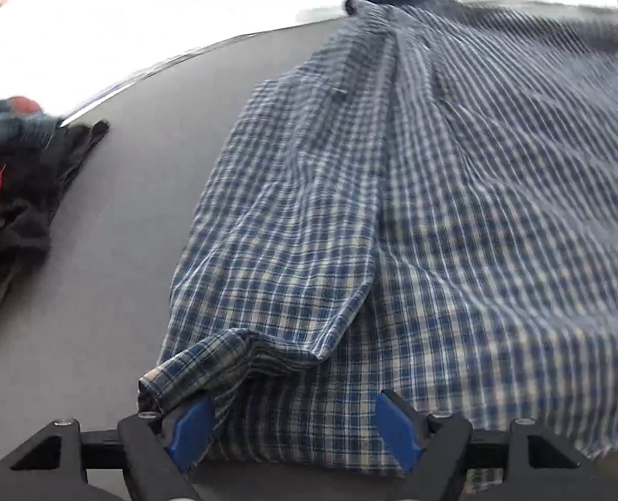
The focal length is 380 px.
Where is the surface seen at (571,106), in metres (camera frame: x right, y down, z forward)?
(0.226, -0.136, 0.259)

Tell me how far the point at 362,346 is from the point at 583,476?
0.141 metres

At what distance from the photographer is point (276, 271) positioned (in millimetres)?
220

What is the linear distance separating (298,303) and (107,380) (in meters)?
0.145

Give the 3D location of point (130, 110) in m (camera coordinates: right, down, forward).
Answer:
(-0.267, -0.224, 0.513)

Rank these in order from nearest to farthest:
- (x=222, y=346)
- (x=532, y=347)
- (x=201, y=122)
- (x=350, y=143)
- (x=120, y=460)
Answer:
(x=120, y=460)
(x=222, y=346)
(x=532, y=347)
(x=350, y=143)
(x=201, y=122)

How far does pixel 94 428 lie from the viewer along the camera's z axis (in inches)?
7.86

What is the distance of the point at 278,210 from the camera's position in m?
0.261

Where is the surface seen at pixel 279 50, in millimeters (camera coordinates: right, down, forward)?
(-40, -300, 511)

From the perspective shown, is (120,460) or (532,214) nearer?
(120,460)

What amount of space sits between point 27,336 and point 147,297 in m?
0.139

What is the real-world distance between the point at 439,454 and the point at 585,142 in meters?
0.283

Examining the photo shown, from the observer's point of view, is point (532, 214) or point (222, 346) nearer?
point (222, 346)

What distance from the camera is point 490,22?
1.450 ft

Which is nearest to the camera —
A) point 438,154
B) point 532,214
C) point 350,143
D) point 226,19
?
point 532,214

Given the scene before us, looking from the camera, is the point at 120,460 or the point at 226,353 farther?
the point at 226,353

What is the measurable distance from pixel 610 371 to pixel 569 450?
113mm

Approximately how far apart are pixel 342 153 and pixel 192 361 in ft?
0.714

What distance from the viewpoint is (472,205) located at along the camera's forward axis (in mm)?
223

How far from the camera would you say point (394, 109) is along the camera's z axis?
0.312m

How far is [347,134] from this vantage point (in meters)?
0.312

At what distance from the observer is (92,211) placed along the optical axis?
1.177ft

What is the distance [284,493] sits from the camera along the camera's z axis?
0.156 m
